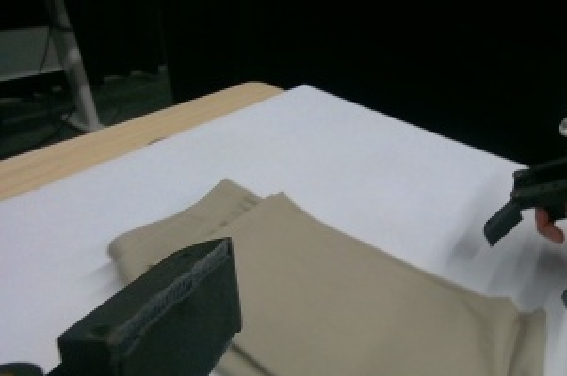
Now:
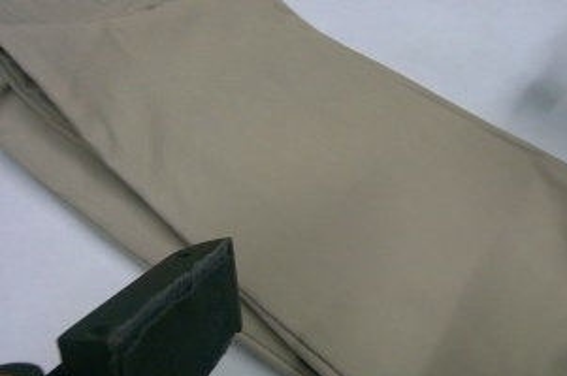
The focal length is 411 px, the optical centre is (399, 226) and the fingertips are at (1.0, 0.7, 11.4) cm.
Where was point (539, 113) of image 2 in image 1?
[464, 262]
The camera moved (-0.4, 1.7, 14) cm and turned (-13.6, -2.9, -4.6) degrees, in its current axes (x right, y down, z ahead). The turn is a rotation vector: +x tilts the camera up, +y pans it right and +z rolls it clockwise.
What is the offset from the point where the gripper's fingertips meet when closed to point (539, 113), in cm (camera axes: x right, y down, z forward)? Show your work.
Match in image 1: (464, 262)
Lens distortion: small
Without the rotation = (464, 262) rotated by (13.6, 2.9, 4.6) degrees = (487, 170)
Shift in y = 170 - 113 = 57 px
Pixels from centre = 170 - 226 = -56 px
Depth = (focal length × move down - pixels from centre × move ahead) / shift = (411 × 1.7 - (-56) × 14) / 57 = (698.7 - (-784)) / 57 = 1482.7 / 57 = 26.0 cm
Right of the camera = (x - centre x) × depth / focal length = (539 - 399) × 26.0 / 411 = 8.9 cm
Down from the camera = (y - centre y) × depth / focal length = (113 - 226) × 26.0 / 411 = -7.1 cm
From the fingertips = (right, down, depth) - fingertips = (8.9, -7.1, 26.0) - (1.0, 0.7, 11.4) = (7.9, -7.8, 14.6) cm
Between the fingers? no
